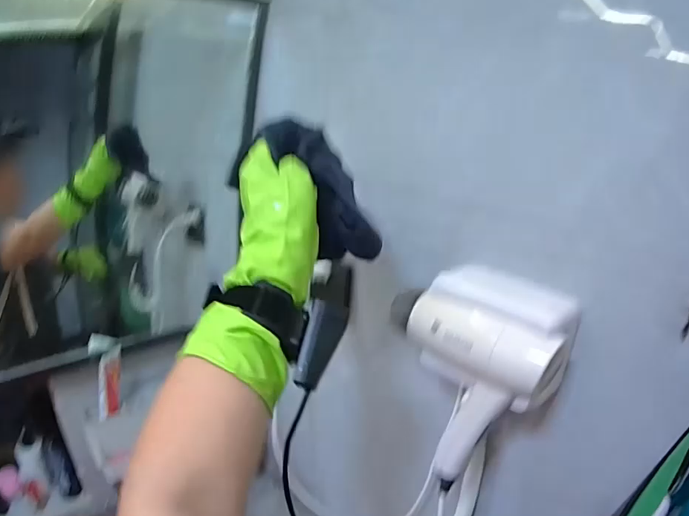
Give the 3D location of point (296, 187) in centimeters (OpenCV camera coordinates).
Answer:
(-4.0, -5.8, 37.7)

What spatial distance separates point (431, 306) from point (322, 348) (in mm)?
132

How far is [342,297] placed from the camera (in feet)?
2.095

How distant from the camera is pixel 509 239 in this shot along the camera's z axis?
17.38 inches

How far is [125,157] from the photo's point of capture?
981 mm

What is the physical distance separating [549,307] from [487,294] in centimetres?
6.1

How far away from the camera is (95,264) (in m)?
1.240

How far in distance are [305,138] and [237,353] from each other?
0.221 meters

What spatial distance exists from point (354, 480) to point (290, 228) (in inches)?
17.66

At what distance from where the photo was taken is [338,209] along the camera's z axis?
1.266 feet

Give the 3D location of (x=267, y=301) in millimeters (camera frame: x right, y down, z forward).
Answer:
(-57, 31, 331)

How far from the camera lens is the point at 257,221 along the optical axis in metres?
0.365

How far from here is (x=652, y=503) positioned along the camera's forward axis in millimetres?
313

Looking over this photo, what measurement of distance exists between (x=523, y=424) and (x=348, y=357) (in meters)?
0.267

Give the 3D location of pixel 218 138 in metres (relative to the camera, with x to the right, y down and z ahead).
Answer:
(-0.252, -0.234, 0.856)

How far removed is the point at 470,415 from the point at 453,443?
0.041 meters

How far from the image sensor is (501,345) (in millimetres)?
376

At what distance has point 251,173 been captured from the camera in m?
0.388
